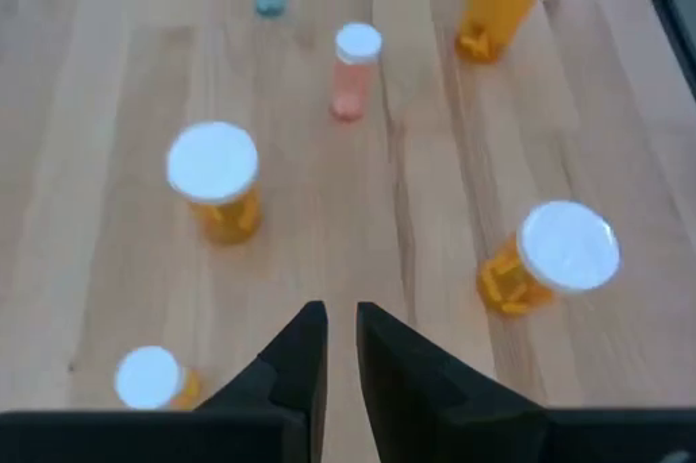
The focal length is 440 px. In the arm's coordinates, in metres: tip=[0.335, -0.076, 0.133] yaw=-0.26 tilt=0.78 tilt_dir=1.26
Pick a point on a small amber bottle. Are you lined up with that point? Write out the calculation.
Small amber bottle: at (481, 47)
Going straight down, the gripper lands at: (311, 391)
Error right in the image: about 0.126 m
Error up in the image: about 0.238 m
Image right, in the arm's axes = (cos(yaw), sin(yaw)) = (cos(-0.26), sin(-0.26)) = (0.966, -0.257)
Image up, in the arm's axes = (-sin(yaw), cos(yaw)) = (0.257, 0.966)
Move = error right * image right + error up * image up = 0.126 * (0.966, -0.257) + 0.238 * (0.257, 0.966) = (0.183, 0.198) m
Target = tip + move = (0.335, -0.076) + (0.183, 0.198) = (0.518, 0.122) m
Distance to move = sqrt(0.183^2 + 0.198^2) = 0.270 m
Lined up (within 0.02 m)? 0.270 >= 0.02, so no
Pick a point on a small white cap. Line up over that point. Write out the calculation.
Small white cap: at (568, 243)
Going straight down, the gripper lands at: (311, 391)
Error right in the image: about 0.116 m
Error up in the image: about 0.058 m
Image right, in the arm's axes = (cos(yaw), sin(yaw)) = (cos(-0.26), sin(-0.26)) = (0.966, -0.257)
Image up, in the arm's axes = (-sin(yaw), cos(yaw)) = (0.257, 0.966)
Move = error right * image right + error up * image up = 0.116 * (0.966, -0.257) + 0.058 * (0.257, 0.966) = (0.127, 0.026) m
Target = tip + move = (0.335, -0.076) + (0.127, 0.026) = (0.462, -0.050) m
Distance to move = sqrt(0.127^2 + 0.026^2) = 0.130 m
Lined up before the move (within 0.02 m)? 0.130 >= 0.02, so no
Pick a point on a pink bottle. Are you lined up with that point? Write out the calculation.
Pink bottle: at (358, 38)
Going straight down, the gripper lands at: (311, 391)
Error right in the image: about 0.026 m
Error up in the image: about 0.188 m
Image right, in the arm's axes = (cos(yaw), sin(yaw)) = (cos(-0.26), sin(-0.26)) = (0.966, -0.257)
Image up, in the arm's axes = (-sin(yaw), cos(yaw)) = (0.257, 0.966)
Move = error right * image right + error up * image up = 0.026 * (0.966, -0.257) + 0.188 * (0.257, 0.966) = (0.073, 0.175) m
Target = tip + move = (0.335, -0.076) + (0.073, 0.175) = (0.408, 0.099) m
Distance to move = sqrt(0.073^2 + 0.175^2) = 0.190 m
Lined up (within 0.02 m)? 0.190 >= 0.02, so no
